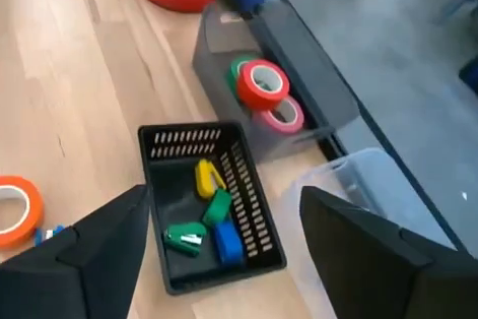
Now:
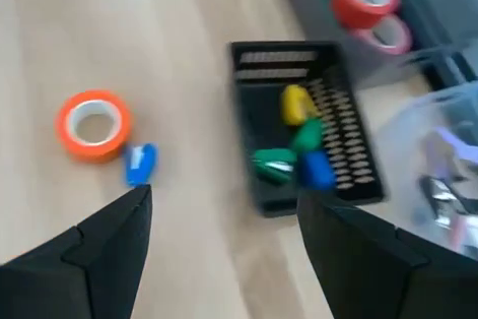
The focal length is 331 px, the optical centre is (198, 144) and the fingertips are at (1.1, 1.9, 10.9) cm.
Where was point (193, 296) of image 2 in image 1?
out of view
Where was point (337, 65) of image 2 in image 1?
[239, 142]
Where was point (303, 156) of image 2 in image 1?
[215, 228]
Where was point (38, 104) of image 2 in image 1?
out of view
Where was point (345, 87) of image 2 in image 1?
[245, 162]
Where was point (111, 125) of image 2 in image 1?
[20, 210]
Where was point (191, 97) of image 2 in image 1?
[105, 176]
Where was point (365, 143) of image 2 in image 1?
[263, 212]
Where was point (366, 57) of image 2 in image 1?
[268, 133]
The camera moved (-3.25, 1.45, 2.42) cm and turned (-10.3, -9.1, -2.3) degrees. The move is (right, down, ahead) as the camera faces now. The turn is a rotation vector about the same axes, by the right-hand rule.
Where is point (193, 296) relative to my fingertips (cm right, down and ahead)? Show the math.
In image 1: out of view, so can't triangulate
Depth ≈ 26.8 cm
Right of the camera = (x - centre x) * depth / focal length = (193 - 198) * 26.8 / 331 = -0.4 cm
Down from the camera = (y - centre y) * depth / focal length = (296 - 144) * 26.8 / 331 = 12.3 cm
From the fingertips = (right, down, depth) - fingertips = (-0.4, 12.3, 26.8) - (1.1, 1.9, 10.9) = (-1.5, 10.4, 15.9) cm
Is that point where the fingertips would close? no
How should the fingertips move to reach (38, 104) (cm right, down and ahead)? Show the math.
In image 1: out of view, so can't triangulate
Depth ≈ 30.2 cm
Right of the camera = (x - centre x) * depth / focal length = (38 - 198) * 30.2 / 331 = -14.6 cm
Down from the camera = (y - centre y) * depth / focal length = (104 - 144) * 30.2 / 331 = -3.6 cm
From the fingertips = (right, down, depth) - fingertips = (-14.6, -3.6, 30.2) - (1.1, 1.9, 10.9) = (-15.7, -5.5, 19.3) cm
Is that point where the fingertips would close? no
